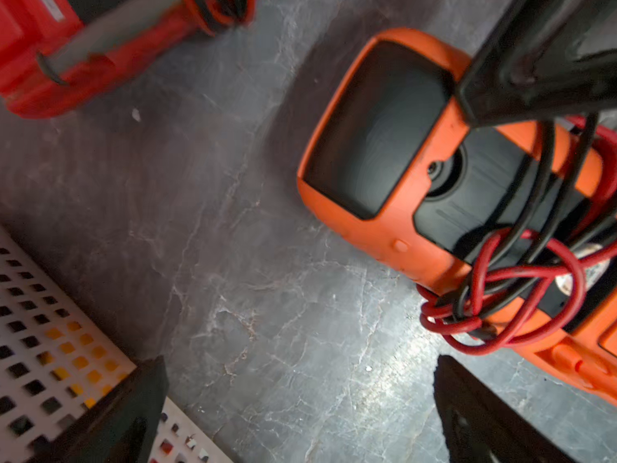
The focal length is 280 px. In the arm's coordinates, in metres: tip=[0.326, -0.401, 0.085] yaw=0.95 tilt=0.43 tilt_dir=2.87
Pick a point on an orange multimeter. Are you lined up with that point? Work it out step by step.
Orange multimeter: at (398, 247)
Spot straight below the gripper: (316, 296)
Gap right in the picture ≈ 0.036 m
Gap up in the picture ≈ 0.038 m
Picture right, in the arm's axes = (cos(yaw), sin(yaw)) = (cos(0.95), sin(0.95)) = (0.582, 0.813)
Picture up, in the arm's axes = (-sin(yaw), cos(yaw)) = (-0.813, 0.582)
Move = gap right × picture right + gap up × picture up = 0.036 × (0.582, 0.813) + 0.038 × (-0.813, 0.582) = (-0.010, 0.051) m
Goal = tip + move = (0.326, -0.401) + (-0.010, 0.051) = (0.316, -0.350) m
Distance to move = √((-0.010)² + 0.051²) = 0.052 m
Lined up (within 0.02 m)? 0.052 ≥ 0.02, so no
